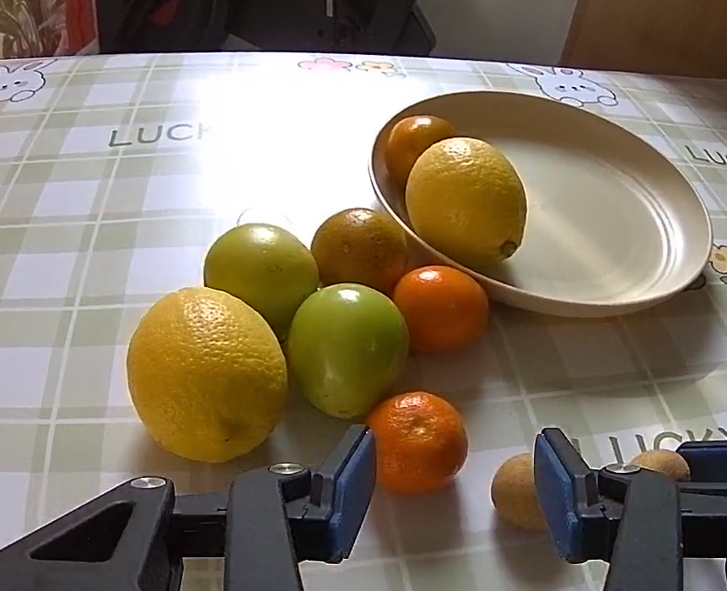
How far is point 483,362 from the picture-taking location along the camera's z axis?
262 millimetres

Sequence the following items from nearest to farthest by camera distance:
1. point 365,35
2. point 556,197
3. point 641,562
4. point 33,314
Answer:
point 641,562 → point 33,314 → point 556,197 → point 365,35

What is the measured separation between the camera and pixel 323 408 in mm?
223

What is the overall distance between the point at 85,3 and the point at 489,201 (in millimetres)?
1058

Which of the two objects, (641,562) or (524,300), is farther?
(524,300)

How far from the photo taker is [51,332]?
9.91 inches

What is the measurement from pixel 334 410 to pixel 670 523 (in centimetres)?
15.4

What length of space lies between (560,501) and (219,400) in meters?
0.115

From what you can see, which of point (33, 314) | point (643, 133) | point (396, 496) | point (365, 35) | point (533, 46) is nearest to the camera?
point (396, 496)

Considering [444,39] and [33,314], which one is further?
[444,39]

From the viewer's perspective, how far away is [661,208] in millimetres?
341

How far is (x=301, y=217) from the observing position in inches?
12.57

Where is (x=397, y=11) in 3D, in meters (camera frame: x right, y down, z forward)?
(0.046, -0.475, 0.984)

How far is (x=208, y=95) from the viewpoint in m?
0.402

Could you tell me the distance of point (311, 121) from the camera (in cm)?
39.0

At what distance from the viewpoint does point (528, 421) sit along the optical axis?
241 mm

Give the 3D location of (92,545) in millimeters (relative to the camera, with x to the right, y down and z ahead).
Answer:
(-42, 37, 84)

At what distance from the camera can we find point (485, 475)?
223 millimetres

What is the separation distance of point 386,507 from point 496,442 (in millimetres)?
51

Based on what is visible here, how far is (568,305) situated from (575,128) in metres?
0.175

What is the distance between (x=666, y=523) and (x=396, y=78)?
414mm

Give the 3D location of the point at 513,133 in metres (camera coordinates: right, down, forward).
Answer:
(0.093, -0.103, 0.383)
